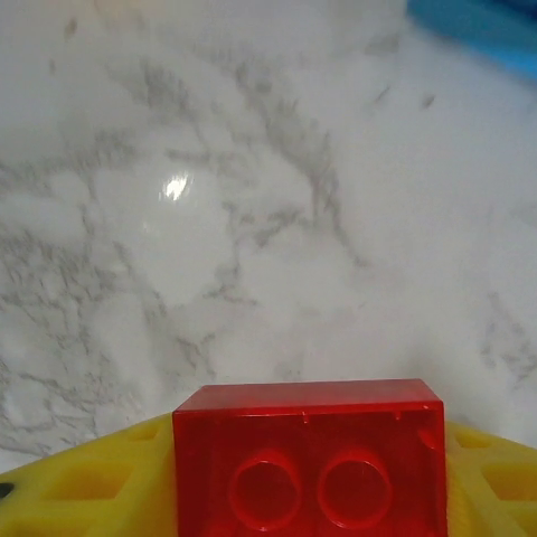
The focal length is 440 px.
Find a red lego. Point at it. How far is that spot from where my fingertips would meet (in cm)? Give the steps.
Where the fingertips would meet: pixel (311, 442), depth ≈ 9.3 cm
Red lego: pixel (312, 459), depth ≈ 7.7 cm
Forward = object depth − fingertip depth = 7.7 − 9.3 = -1.6 cm
Right of the fingertips ≈ 0.0 cm
Down from the fingertips ≈ -0.3 cm
Distance = √(forward² + right² + down²) = √((-1.6)² + 0.0² + (-0.3)²) = 1.6 cm
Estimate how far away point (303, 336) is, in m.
0.144
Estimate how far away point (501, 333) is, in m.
0.139
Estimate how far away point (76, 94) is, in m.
0.161
